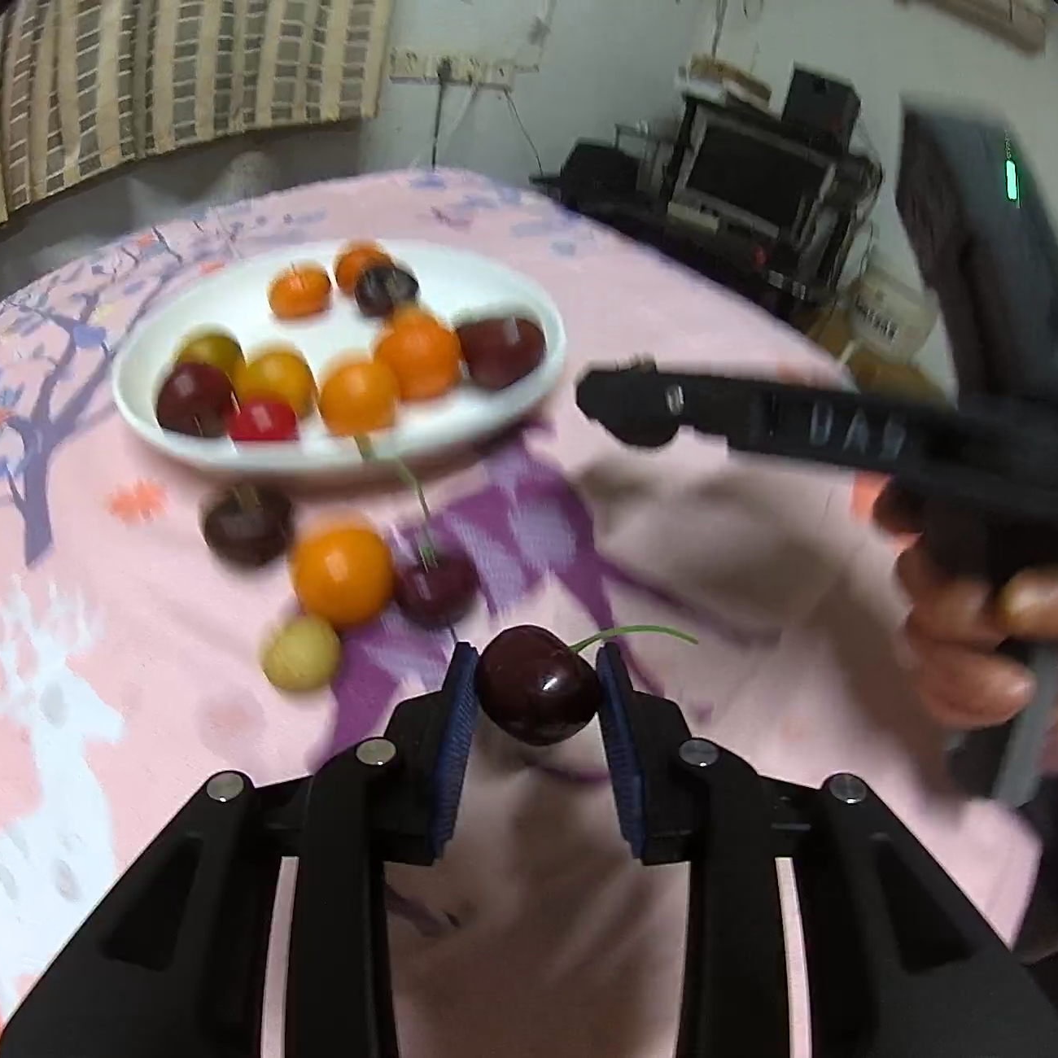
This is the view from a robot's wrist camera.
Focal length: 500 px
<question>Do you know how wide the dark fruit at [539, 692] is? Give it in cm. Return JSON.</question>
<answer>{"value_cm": 2.8}</answer>
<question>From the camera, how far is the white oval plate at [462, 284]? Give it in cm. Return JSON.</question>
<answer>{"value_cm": 32.0}</answer>
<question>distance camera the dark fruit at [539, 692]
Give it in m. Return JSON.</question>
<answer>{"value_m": 0.103}</answer>
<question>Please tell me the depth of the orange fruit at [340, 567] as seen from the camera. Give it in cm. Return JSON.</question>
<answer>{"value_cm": 14.8}</answer>
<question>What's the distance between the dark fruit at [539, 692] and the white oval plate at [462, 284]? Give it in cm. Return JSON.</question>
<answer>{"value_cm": 30.7}</answer>
